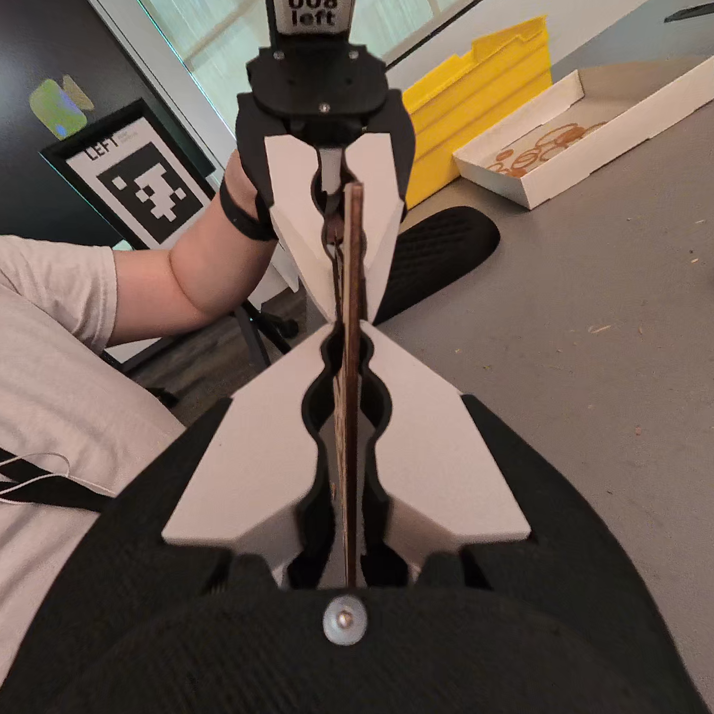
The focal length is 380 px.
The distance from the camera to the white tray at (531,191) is 34.8cm.
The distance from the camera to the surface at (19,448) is 27.9cm.
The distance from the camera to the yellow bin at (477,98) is 45.8cm.
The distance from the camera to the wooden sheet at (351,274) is 13.6cm.
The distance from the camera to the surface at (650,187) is 29.2cm.
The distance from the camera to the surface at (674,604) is 13.4cm.
